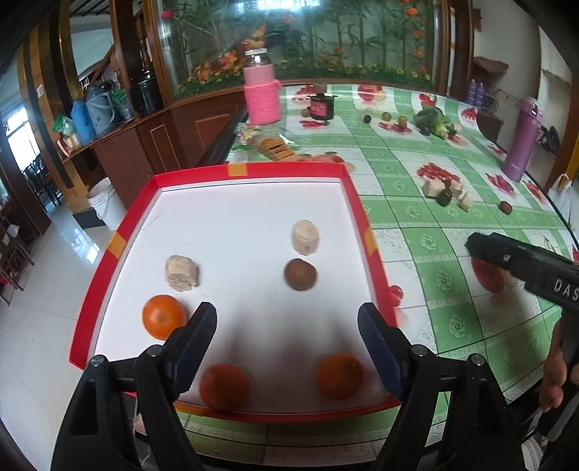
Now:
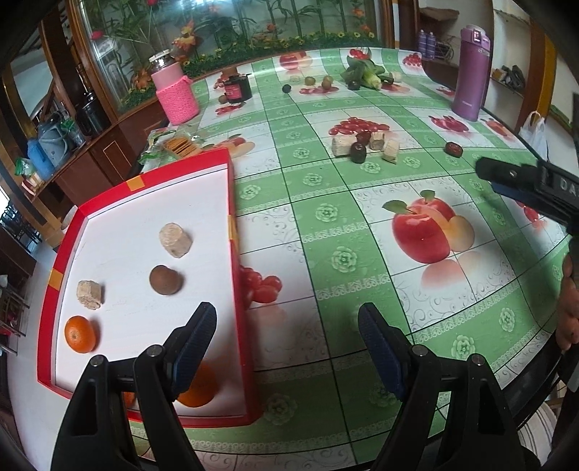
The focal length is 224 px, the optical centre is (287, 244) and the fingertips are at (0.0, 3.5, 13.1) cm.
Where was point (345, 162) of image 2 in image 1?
[433, 203]
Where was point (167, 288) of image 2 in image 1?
[304, 283]
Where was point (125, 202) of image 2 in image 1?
[218, 185]
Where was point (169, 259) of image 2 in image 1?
[292, 254]
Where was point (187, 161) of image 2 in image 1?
[300, 164]
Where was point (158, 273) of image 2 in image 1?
[300, 267]
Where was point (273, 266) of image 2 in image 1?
[395, 278]
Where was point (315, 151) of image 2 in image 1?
[409, 187]
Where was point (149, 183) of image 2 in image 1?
[253, 174]
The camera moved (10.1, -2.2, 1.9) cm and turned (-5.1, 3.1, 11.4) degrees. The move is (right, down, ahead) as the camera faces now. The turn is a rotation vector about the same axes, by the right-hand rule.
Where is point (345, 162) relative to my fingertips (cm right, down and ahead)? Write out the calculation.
Same point in image 1: (433, 203)
Lens distortion: too large to triangulate
Depth by eye ~ 23.6 cm
Right of the camera ~ 6.6 cm
Down from the camera ~ -9.4 cm
Offset = (right, down, depth) - fingertips = (6.6, -9.4, 23.6) - (0.0, 3.5, 13.1) = (6.6, -12.9, 10.5) cm
Would closing now pinch that exact spot? no
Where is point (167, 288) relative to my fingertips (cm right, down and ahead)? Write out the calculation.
Same point in image 1: (304, 283)
Lens distortion: too large to triangulate
Depth by eye ~ 15.1 cm
Right of the camera ~ -9.2 cm
Down from the camera ~ 3.3 cm
Offset = (right, down, depth) - fingertips = (-9.2, 3.3, 15.1) - (0.0, 3.5, 13.1) = (-9.2, -0.2, 2.0) cm
Would closing now pinch that exact spot? no
